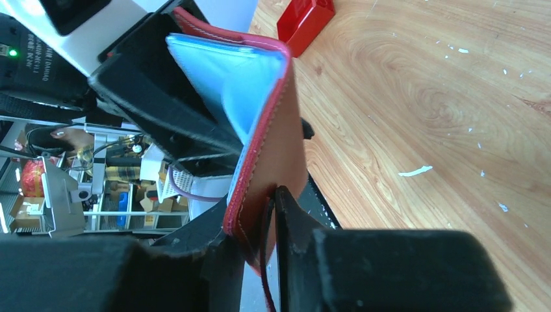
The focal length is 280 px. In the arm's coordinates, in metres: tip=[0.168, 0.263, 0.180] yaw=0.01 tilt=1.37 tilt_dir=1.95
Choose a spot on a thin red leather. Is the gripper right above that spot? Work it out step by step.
Thin red leather: at (274, 164)
Where the gripper would land: (441, 202)
Offset right in the picture ≈ 0.024 m, after correcting for the viewing angle (in raw pixels, the point is left of the landing spot)
Offset up in the picture ≈ 0.007 m
Picture right, in the arm's axes = (cos(yaw), sin(yaw)) = (cos(0.01), sin(0.01)) = (1.000, 0.010)
Picture up, in the arm's axes = (-sin(yaw), cos(yaw)) = (-0.010, 1.000)
Move = offset right · picture right + offset up · picture up = 0.024 · (1.000, 0.010) + 0.007 · (-0.010, 1.000) = (0.024, 0.007) m
New position = tip + move = (0.168, 0.263) + (0.024, 0.007) = (0.192, 0.270) m
Distance to move = √(0.024² + 0.007²) = 0.025 m
Lined up (within 0.02 m)? 0.025 ≥ 0.02, so no
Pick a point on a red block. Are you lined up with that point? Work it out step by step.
Red block: at (308, 14)
Where the gripper would land: (441, 202)
Offset right in the picture ≈ -0.112 m
Offset up in the picture ≈ 0.260 m
Picture right, in the arm's axes = (cos(yaw), sin(yaw)) = (cos(0.01), sin(0.01)) = (1.000, 0.010)
Picture up, in the arm's axes = (-sin(yaw), cos(yaw)) = (-0.010, 1.000)
Move = offset right · picture right + offset up · picture up = -0.112 · (1.000, 0.010) + 0.260 · (-0.010, 1.000) = (-0.115, 0.259) m
New position = tip + move = (0.168, 0.263) + (-0.115, 0.259) = (0.053, 0.522) m
Distance to move = √((-0.115)² + 0.259²) = 0.283 m
Lined up (within 0.02 m)? 0.283 ≥ 0.02, so no
